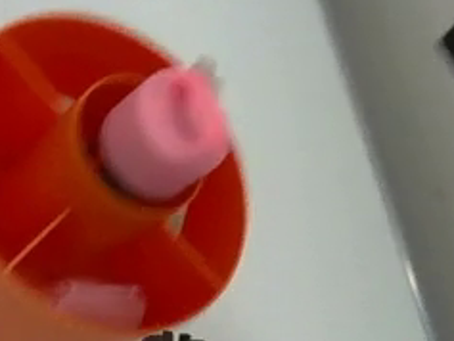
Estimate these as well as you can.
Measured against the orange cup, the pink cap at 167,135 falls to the right in the image.
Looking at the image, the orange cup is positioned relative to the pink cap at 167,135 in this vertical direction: down.
